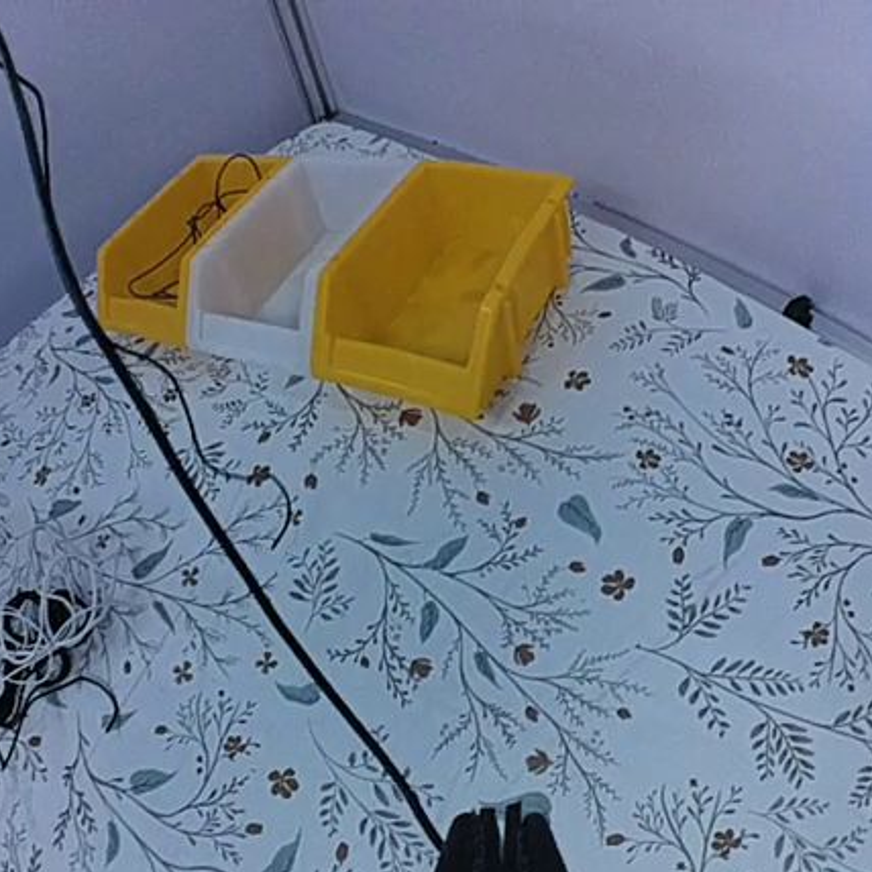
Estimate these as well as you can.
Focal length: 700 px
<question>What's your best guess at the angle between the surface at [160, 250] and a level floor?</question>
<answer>84°</answer>
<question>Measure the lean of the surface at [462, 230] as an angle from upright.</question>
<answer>3°</answer>
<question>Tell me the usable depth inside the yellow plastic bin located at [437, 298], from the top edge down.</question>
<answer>7.5 cm</answer>
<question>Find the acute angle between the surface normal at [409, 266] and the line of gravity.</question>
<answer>87°</answer>
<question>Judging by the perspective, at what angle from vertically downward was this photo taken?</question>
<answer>40°</answer>
